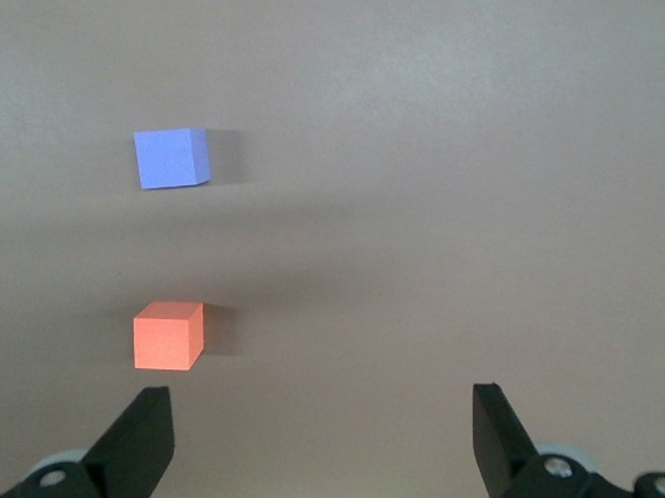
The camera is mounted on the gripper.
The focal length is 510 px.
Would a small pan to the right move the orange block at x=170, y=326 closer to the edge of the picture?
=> Yes
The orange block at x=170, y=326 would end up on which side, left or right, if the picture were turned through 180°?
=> Right
